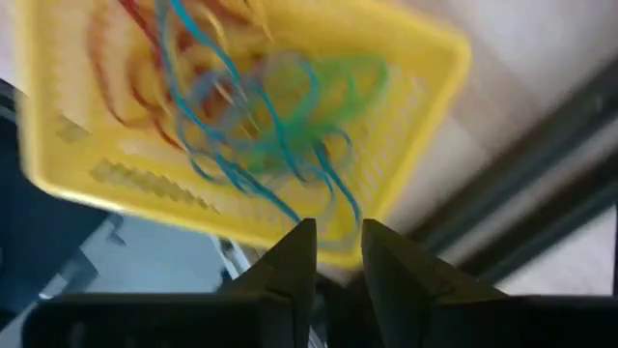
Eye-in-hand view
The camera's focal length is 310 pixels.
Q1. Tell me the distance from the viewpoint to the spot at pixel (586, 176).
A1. 19.5 cm

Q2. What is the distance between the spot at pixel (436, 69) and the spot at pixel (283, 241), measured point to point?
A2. 9.3 cm

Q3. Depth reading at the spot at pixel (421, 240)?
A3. 21.5 cm

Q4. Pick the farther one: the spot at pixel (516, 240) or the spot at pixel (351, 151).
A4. the spot at pixel (516, 240)

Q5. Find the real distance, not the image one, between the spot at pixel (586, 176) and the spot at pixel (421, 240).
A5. 10.8 cm

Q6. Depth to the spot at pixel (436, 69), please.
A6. 12.5 cm

